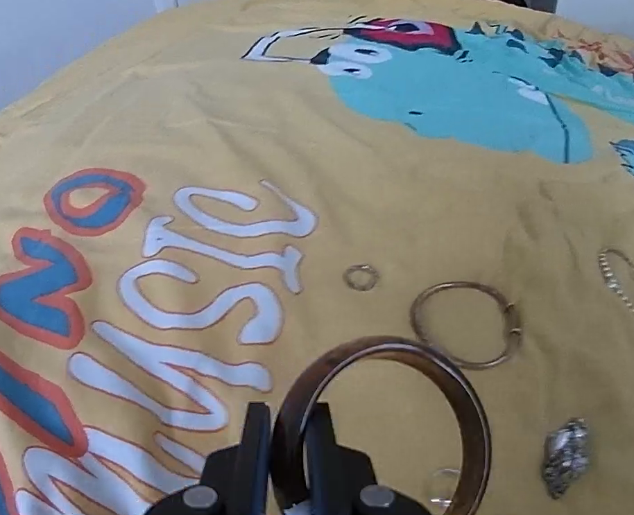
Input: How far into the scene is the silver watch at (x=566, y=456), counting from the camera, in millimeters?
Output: Around 180 mm
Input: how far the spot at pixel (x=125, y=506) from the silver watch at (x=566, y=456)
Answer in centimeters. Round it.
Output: Around 22 cm
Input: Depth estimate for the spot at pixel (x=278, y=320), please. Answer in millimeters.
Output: Around 239 mm
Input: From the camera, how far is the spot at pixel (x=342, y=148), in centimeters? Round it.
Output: Around 37 cm
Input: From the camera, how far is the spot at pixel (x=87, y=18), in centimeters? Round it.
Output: Around 144 cm
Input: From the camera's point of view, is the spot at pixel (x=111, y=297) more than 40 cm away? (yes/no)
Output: No
